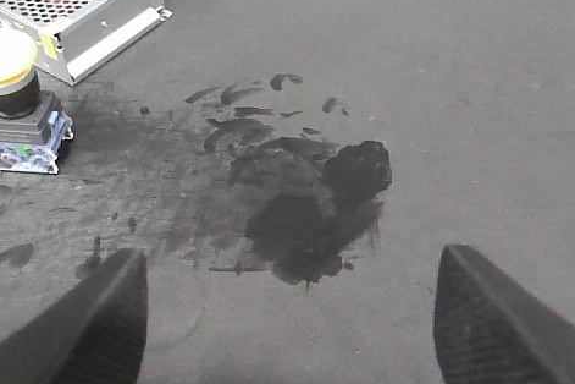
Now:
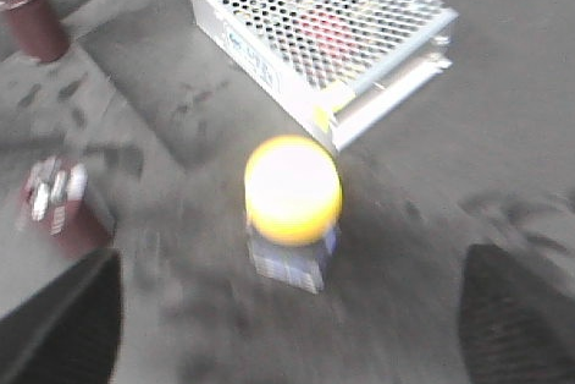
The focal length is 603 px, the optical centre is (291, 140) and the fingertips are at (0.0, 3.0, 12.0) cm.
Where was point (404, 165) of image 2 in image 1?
[136, 82]
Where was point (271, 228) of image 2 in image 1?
out of view
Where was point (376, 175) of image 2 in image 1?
[112, 93]
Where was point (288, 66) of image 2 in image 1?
[15, 13]
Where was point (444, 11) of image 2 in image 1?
out of view
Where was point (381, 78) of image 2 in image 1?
[100, 13]
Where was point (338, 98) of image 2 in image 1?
[59, 25]
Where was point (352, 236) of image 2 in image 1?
[90, 136]
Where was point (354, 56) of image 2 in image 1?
[75, 0]
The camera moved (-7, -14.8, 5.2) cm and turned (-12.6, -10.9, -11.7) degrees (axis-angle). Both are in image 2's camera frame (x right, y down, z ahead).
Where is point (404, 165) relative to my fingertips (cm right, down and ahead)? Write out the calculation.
In image 1: (136, 82)
Lens distortion: small
Without the rotation = (136, 82) rotated by (12.6, 10.9, 11.7) degrees = (278, -73)
Disparity in y = -73 − 165 = -238 px
Pixels from centre = -73 − 140 = -213 px
Depth = (focal length × move down − pixels from centre × move ahead) / disparity = (603 × (-14.8) − (-213) × 5.2) / (-238) = (-8924.4 − (-1107.6)) / (-238) = -7816.8 / (-238) = 32.8 cm
Right of the camera = (x − centre x) × depth / focal length = (404 − 291) × 32.8 / 603 = 6.1 cm
Down from the camera = (y − centre y) × depth / focal length = (165 − 140) × 32.8 / 603 = 1.4 cm
From the fingertips = (right, down, depth) − fingertips = (6.1, 1.4, 32.8) − (0.0, 3.0, 12.0) = (6.1, -1.6, 20.8) cm
Between the fingers? no
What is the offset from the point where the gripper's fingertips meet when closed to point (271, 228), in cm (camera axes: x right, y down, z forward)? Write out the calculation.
In image 1: out of view, so can't triangulate
Depth ≈ 23.9 cm
Right of the camera = (x − centre x) × depth / focal length = (271 − 291) × 23.9 / 603 = -0.8 cm
Down from the camera = (y − centre y) × depth / focal length = (228 − 140) × 23.9 / 603 = 3.5 cm
From the fingertips = (right, down, depth) − fingertips = (-0.8, 3.5, 23.9) − (0.0, 3.0, 12.0) = (-0.8, 0.5, 11.9) cm
Between the fingers? no
